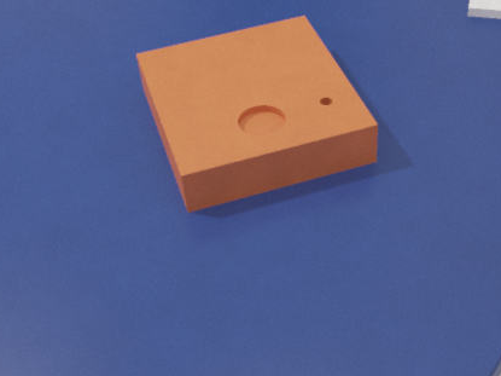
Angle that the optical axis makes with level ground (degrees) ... 44
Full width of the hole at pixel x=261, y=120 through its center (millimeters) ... 41
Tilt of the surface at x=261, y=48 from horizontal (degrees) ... 0
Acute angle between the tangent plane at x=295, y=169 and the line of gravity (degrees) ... 0
